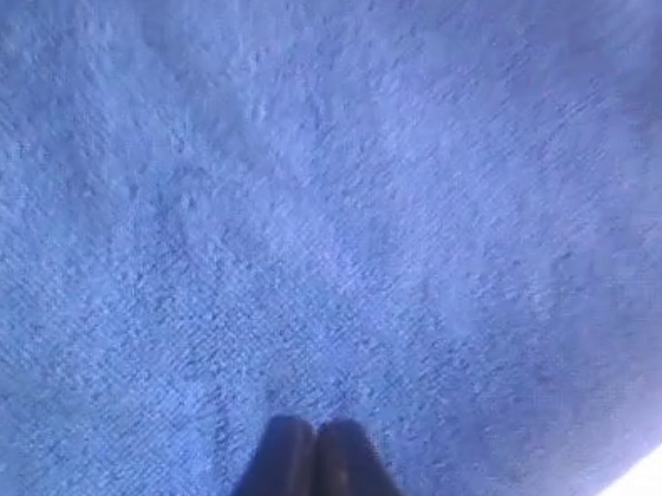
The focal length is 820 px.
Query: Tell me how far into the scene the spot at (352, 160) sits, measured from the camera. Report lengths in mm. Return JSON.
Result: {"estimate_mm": 144}
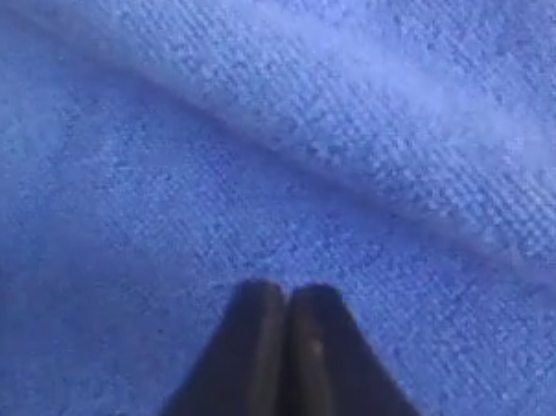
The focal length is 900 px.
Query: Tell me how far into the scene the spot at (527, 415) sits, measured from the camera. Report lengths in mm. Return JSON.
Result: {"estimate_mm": 145}
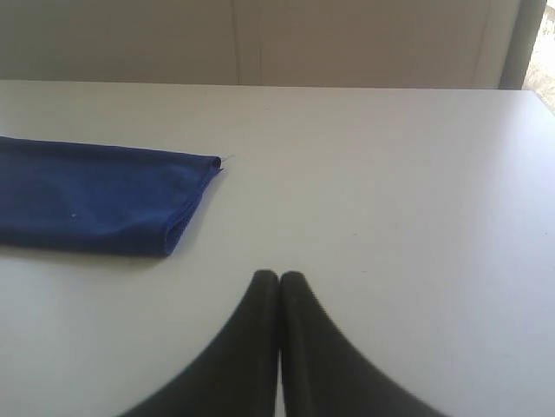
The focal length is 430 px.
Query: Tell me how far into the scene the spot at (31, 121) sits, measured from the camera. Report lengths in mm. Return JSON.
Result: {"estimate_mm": 639}
